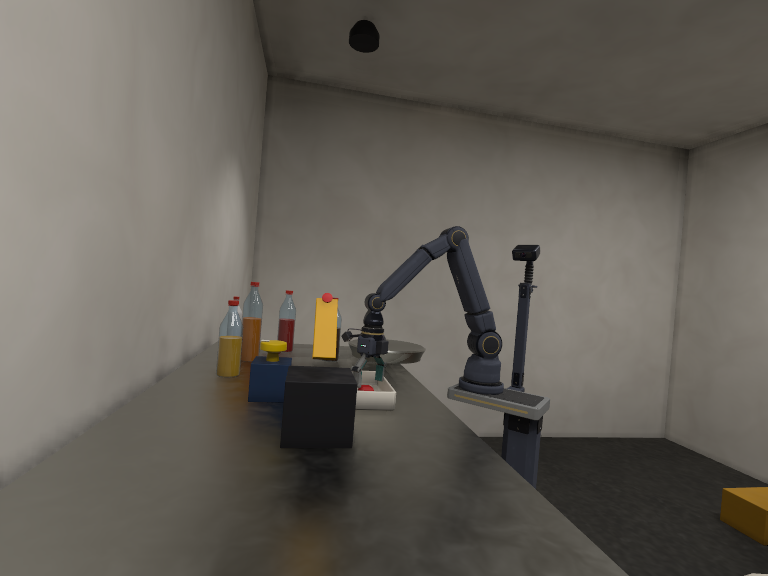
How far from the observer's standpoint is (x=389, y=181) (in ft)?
10.699

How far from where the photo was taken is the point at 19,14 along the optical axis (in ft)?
1.844

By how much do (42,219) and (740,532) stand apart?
11.448ft

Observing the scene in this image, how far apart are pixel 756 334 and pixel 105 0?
4366 mm

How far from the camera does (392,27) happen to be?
2376mm

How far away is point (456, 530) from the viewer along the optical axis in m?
0.536

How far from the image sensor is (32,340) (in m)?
0.643

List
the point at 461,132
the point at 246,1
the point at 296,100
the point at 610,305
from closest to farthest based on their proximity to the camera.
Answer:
the point at 246,1
the point at 296,100
the point at 461,132
the point at 610,305

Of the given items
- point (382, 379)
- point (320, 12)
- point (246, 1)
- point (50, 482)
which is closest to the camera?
point (50, 482)

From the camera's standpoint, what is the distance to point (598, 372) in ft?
12.095

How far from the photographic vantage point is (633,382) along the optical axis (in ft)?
12.346

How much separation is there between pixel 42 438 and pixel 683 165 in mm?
4946

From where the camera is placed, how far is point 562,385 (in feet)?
11.865

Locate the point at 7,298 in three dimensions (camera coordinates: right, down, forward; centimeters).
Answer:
(-56.3, 1.6, 58.2)

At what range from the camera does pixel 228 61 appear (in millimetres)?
1790

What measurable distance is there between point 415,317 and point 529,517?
9.027ft

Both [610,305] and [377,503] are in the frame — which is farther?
[610,305]

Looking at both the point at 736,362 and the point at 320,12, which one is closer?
the point at 320,12

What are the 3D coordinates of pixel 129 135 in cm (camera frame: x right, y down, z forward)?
(-59.9, -35.9, 91.5)

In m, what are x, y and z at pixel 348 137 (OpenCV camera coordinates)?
(-0.291, -1.233, 3.188)

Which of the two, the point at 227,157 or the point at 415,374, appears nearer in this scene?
the point at 227,157

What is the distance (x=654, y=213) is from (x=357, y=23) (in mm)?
3263

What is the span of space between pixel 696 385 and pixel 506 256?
2130 mm
